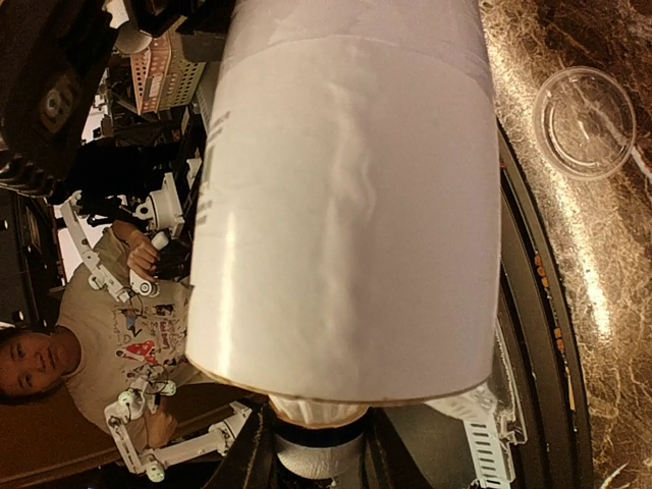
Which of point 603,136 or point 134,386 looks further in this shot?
point 134,386

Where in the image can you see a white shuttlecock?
[321, 408]

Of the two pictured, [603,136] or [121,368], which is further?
[121,368]

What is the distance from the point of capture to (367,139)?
49 mm

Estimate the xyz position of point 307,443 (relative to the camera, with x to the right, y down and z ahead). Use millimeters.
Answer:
(-2, 48, 76)

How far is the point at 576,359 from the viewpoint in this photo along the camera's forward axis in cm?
19.0

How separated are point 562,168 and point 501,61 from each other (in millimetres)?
81

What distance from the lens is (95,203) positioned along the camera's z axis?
0.797 m

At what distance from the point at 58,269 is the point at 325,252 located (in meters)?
3.650

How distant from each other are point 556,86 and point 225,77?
204 millimetres

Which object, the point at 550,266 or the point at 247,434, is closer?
the point at 247,434

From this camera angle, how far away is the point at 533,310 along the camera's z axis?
216 millimetres

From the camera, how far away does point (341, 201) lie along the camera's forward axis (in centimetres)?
4.8

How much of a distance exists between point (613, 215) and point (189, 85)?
699mm

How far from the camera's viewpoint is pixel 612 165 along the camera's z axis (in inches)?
5.85

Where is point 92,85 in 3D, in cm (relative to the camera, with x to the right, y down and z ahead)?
(-6.4, -4.5, 7.8)

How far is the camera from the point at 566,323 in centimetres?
19.4

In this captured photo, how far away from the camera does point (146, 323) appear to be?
35.73 inches
